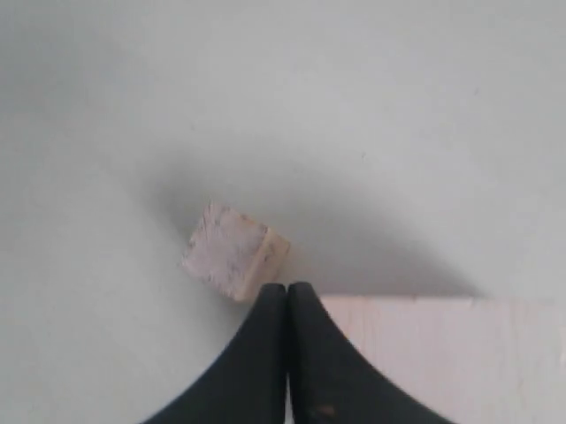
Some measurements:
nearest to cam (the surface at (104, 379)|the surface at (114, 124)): The surface at (104, 379).
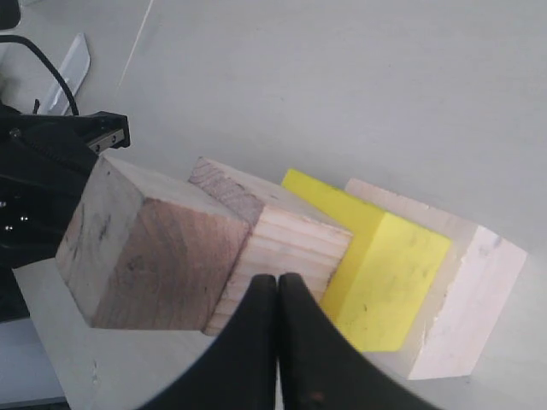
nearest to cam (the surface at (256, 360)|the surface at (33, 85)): The surface at (256, 360).
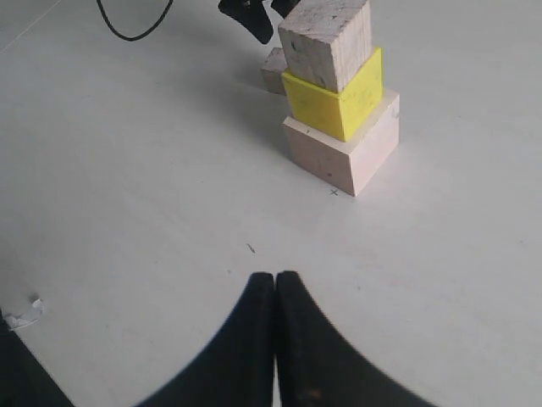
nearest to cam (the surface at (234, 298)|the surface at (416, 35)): The surface at (234, 298).
